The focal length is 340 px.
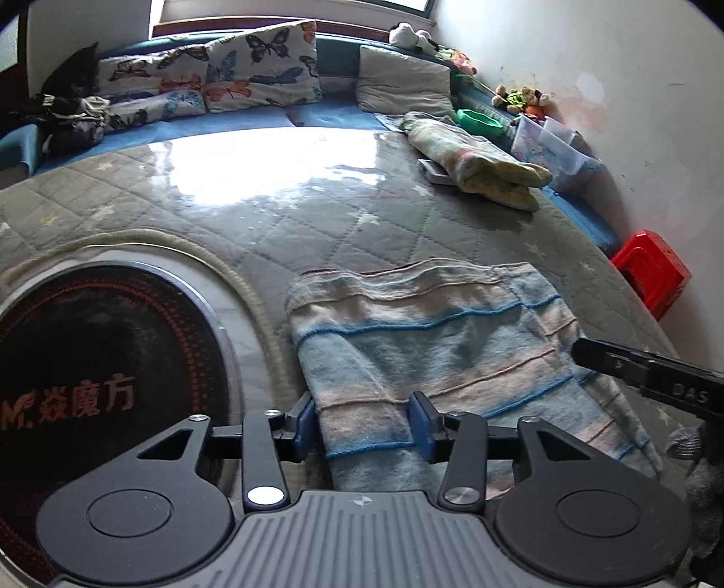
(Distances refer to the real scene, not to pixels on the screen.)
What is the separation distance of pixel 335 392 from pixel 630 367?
163mm

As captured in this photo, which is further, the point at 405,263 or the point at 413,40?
the point at 413,40

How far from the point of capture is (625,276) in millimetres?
1066

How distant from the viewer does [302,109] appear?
53.28 inches

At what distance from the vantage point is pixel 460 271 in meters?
0.215

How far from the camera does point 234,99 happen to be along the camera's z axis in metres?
1.214

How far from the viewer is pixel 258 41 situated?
1.135 metres

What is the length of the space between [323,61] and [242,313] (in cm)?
181.0

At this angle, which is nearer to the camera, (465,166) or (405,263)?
(405,263)

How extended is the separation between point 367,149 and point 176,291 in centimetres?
30.3

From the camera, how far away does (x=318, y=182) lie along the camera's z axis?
1.026ft

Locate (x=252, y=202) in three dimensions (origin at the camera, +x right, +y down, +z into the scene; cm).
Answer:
(-9.9, -10.0, 27.0)

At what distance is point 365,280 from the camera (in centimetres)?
20.2

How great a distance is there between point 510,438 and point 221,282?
0.643 ft

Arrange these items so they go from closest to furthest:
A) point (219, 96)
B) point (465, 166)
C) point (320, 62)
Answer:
point (465, 166) < point (219, 96) < point (320, 62)

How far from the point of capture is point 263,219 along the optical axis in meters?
0.259

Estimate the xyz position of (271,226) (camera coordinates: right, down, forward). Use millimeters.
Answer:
(-76, -73, 255)

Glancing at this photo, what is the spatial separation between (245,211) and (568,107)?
1902mm

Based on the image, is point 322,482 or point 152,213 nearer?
point 322,482

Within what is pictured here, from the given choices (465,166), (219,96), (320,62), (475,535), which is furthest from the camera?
(320,62)

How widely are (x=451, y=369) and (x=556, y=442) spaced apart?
105 millimetres

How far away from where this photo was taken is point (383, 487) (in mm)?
135

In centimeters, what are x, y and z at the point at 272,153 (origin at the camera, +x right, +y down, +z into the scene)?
(-10.5, -18.4, 33.6)
